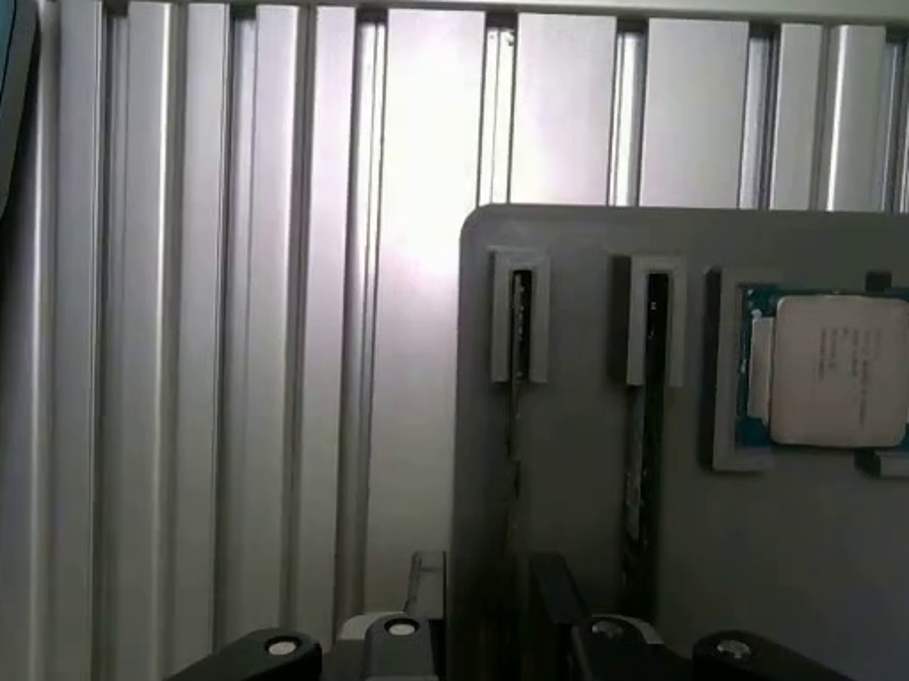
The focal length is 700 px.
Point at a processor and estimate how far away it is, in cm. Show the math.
Location: (836, 370)
Opposite edges: (831, 446), (839, 290)
Span in pixels = √((839 - 831)² + (446 - 290)²) = 156 px
True span ≈ 4.4 cm
Depth = focal length × true span / span in pixels = 700 × 4.4 / 156 = 19.7 cm
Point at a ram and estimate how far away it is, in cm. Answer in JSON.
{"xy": [516, 342], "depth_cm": 18.7}
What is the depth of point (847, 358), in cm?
19.2
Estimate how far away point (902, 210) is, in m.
0.21
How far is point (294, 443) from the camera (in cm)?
22.2
